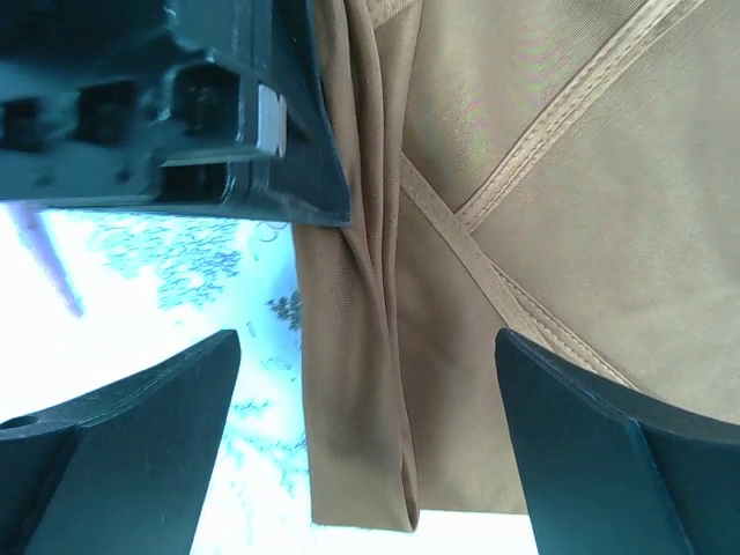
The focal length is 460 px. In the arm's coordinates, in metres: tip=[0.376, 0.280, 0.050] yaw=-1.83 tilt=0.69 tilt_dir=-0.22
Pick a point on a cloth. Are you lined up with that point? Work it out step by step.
Cloth: pixel (538, 149)
Where the gripper would land if lowered straight down: (369, 322)
Gap right in the picture ≈ 0.062 m
Gap up in the picture ≈ 0.063 m
Picture right, in the arm's axes = (cos(yaw), sin(yaw)) = (cos(-1.83), sin(-1.83)) = (-0.256, -0.967)
Picture up, in the arm's axes = (-sin(yaw), cos(yaw)) = (0.967, -0.256)
Move = gap right × picture right + gap up × picture up = 0.062 × (-0.256, -0.967) + 0.063 × (0.967, -0.256) = (0.045, -0.076) m
New position = tip + move = (0.376, 0.280) + (0.045, -0.076) = (0.421, 0.204) m
Length of the move = √(0.045² + (-0.076)²) = 0.088 m
Lined up (within 0.02 m)? 0.088 ≥ 0.02, so no
